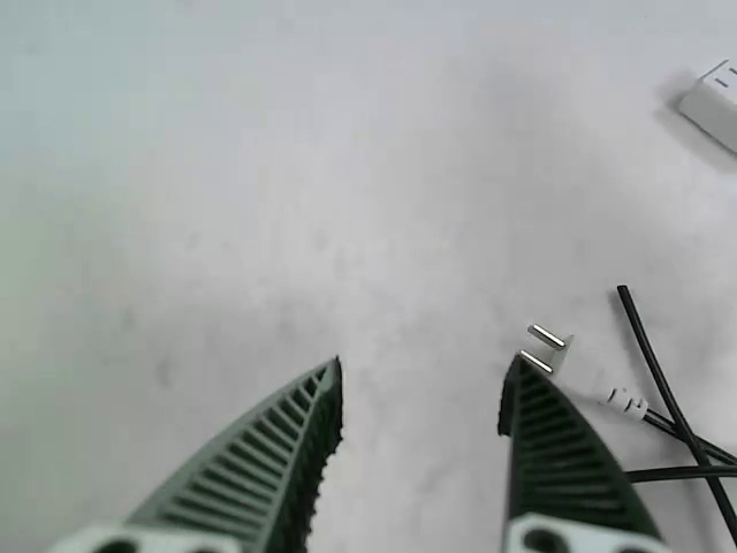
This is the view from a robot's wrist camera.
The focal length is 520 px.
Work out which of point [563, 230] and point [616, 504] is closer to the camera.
point [616, 504]
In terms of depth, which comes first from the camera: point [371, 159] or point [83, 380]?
point [83, 380]
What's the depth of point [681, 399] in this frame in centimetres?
21.4
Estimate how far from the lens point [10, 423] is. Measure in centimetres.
20.0
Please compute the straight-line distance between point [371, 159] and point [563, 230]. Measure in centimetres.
9.8
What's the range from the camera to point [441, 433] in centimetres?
20.4
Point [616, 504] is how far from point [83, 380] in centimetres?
19.8
